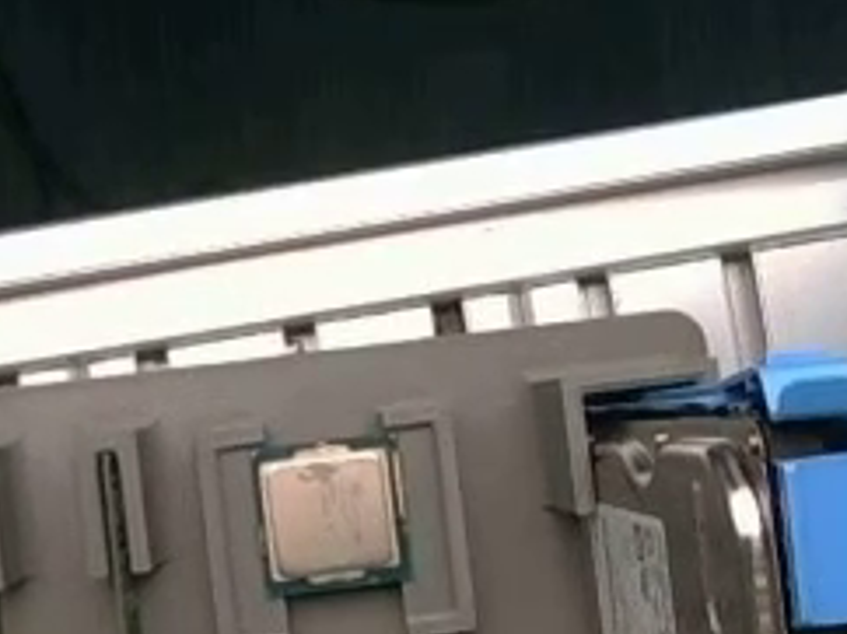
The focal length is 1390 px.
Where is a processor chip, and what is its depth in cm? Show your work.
Location: (330, 516)
Opposite edges: (323, 447), (339, 586)
Apparent span = sqrt((339 - 323)^2 + (586 - 447)^2) = 140 px
Real span ≈ 3.5 cm
Depth = focal length * real span / apparent span = 1390 * 3.5 / 140 = 34.8 cm
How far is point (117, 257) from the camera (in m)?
0.367
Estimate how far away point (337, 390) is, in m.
0.359
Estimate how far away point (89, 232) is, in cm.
36.7
